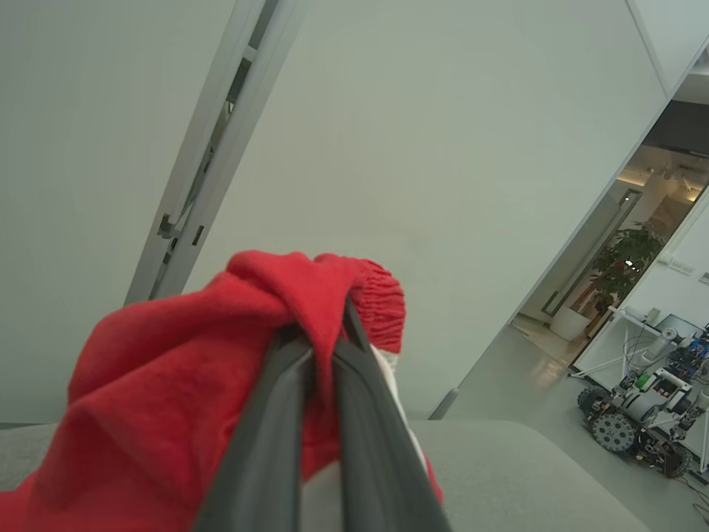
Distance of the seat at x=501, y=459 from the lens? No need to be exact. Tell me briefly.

The camera is 2 ft from the seat at x=501, y=459.

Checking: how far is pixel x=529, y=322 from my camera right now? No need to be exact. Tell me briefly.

Around 14 ft.

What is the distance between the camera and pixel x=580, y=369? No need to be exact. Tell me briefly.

Pixel x=580, y=369 sits about 12 ft away.

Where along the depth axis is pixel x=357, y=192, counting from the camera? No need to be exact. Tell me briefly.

The camera is 2 ft from pixel x=357, y=192.

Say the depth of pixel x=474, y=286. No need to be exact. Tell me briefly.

3 ft or so.

